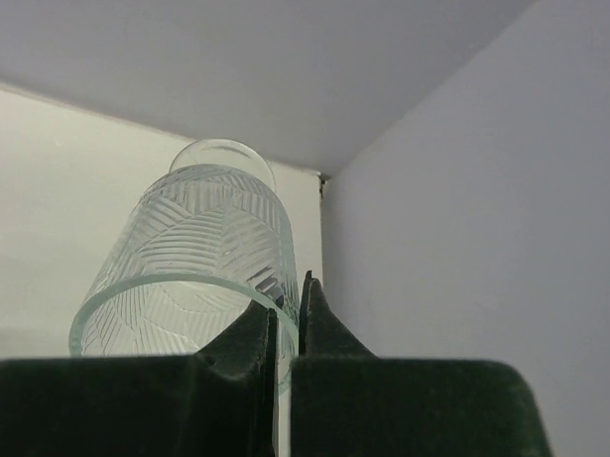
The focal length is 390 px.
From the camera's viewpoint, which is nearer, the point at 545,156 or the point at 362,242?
the point at 545,156

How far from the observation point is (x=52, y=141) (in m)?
0.519

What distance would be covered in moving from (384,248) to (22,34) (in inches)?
20.74

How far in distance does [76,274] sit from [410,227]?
1.416ft

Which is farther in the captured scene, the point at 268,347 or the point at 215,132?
the point at 215,132

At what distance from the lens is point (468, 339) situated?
421 mm

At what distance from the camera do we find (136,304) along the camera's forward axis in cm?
13.6

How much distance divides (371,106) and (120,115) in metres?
0.369

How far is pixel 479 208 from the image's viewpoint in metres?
0.439

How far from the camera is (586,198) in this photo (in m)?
0.339

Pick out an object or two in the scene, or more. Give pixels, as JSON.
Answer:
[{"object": "ribbed wine glass", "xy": [198, 261]}]

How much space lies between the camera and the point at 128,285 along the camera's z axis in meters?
0.100

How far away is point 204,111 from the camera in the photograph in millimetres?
574

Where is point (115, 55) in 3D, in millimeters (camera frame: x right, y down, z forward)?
(-233, -214, 480)

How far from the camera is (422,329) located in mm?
483

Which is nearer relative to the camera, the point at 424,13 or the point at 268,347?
the point at 268,347

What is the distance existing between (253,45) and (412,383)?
50.0 cm

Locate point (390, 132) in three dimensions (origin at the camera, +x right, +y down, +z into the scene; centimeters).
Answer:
(13.4, -15.1, 61.1)
